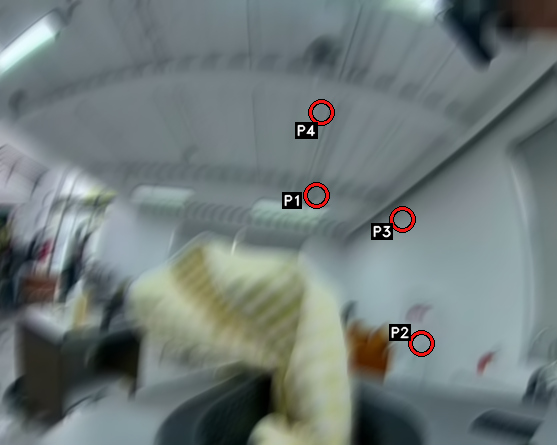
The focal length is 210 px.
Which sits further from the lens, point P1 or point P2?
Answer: point P1
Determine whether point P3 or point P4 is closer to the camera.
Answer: point P4
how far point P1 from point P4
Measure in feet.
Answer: approximately 4.8 feet
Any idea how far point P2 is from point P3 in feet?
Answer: approximately 5.9 feet
